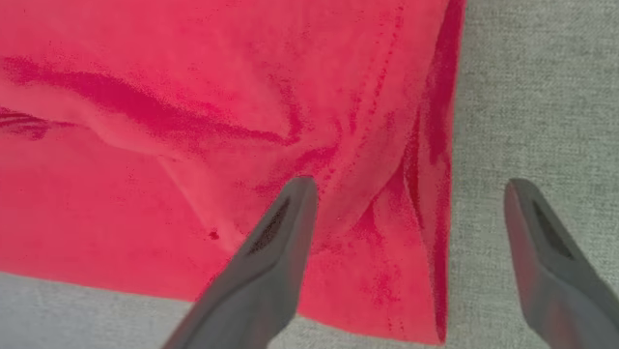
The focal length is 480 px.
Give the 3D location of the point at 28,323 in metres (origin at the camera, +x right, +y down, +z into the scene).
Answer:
(-0.136, 0.072, 0.273)

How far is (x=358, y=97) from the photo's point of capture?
5.25 inches

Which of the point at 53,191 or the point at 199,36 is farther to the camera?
the point at 53,191

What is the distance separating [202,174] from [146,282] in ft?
0.205

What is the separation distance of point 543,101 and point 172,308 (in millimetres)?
177

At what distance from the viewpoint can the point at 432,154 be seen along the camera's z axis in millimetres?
148

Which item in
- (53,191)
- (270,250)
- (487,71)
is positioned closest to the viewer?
(270,250)

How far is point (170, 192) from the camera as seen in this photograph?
187 mm

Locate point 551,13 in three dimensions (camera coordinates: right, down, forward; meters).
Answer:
(0.071, -0.047, 0.126)

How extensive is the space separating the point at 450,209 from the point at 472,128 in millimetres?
28

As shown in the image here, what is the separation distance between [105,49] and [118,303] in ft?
0.399

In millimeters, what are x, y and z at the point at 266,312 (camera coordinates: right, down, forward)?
(-6, 22, 83)

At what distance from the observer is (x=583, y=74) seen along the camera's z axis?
127 millimetres

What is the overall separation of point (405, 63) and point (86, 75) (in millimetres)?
116

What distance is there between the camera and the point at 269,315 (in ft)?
0.275

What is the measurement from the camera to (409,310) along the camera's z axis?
0.162 meters

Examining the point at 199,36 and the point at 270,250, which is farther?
the point at 199,36

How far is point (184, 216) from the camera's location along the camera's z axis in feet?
0.615

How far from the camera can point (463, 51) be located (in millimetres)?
139

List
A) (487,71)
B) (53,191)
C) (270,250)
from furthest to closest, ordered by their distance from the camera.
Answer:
(53,191)
(487,71)
(270,250)

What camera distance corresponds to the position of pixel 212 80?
0.153m

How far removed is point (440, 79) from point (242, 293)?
3.56 inches

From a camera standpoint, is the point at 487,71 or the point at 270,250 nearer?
the point at 270,250
